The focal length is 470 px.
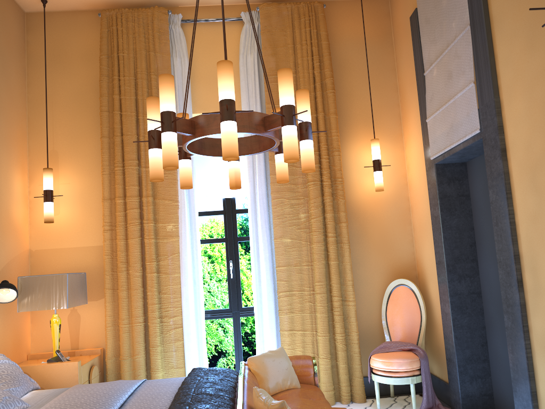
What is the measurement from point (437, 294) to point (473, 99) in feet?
6.14

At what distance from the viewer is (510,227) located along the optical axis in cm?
305

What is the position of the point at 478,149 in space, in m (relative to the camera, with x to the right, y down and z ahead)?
(1.62, -0.51, 3.71)

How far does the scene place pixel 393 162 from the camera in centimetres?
500

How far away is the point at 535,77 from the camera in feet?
9.04

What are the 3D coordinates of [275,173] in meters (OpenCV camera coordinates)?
(0.03, -0.41, 4.76)

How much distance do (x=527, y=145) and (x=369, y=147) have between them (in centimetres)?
221

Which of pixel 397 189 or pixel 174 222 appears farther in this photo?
pixel 397 189

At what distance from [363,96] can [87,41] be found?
2.99 metres

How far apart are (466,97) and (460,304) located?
5.72 ft

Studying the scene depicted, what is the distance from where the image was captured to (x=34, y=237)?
4726 millimetres

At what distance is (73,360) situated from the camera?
14.2 ft

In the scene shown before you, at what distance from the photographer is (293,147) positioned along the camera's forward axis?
263cm

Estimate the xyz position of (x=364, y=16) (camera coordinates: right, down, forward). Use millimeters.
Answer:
(1004, -2167, 5162)

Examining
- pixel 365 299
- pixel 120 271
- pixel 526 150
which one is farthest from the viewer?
pixel 365 299

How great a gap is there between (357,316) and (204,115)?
115 inches

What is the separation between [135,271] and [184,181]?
1.64m

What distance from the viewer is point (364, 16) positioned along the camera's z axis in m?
5.16

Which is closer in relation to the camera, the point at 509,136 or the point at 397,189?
the point at 509,136

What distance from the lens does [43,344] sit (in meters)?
4.62

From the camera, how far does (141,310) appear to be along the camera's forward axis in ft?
14.8

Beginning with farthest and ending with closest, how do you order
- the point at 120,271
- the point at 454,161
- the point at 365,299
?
the point at 365,299 → the point at 120,271 → the point at 454,161

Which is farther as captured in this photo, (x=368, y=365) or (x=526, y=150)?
(x=368, y=365)
